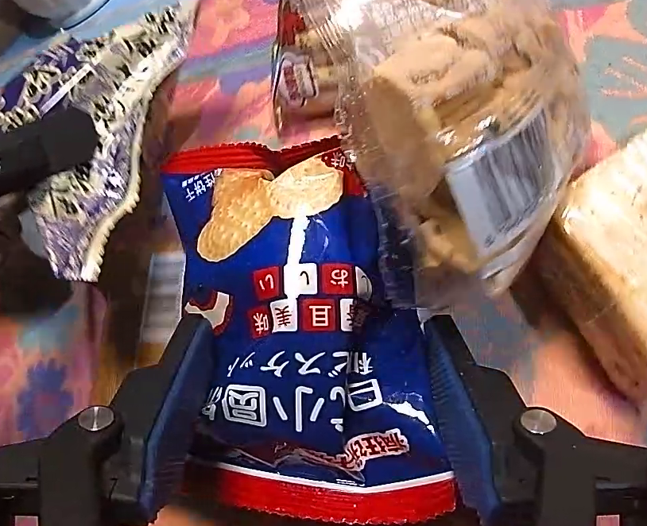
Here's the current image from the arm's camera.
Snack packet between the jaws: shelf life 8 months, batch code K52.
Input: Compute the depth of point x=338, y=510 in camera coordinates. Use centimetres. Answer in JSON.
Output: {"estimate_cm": 10.4}
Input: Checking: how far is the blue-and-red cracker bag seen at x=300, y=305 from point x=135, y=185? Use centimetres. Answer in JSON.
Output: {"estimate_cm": 6.1}
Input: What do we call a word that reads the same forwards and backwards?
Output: A word that reads the same in both directions is called a palindrome.
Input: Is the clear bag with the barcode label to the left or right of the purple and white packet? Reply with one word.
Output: Right
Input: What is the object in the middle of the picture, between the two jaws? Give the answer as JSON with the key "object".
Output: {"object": "blue and red snack packet with pictures of crackers"}
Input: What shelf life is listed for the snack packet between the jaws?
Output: 8 months
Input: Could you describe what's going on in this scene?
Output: A gripper with two dark jaws is positioned around a snack packet on a colorful, patterned cloth. Several other packaged items lie around it, including a clear bag of tan pieces and a purple and white packet.
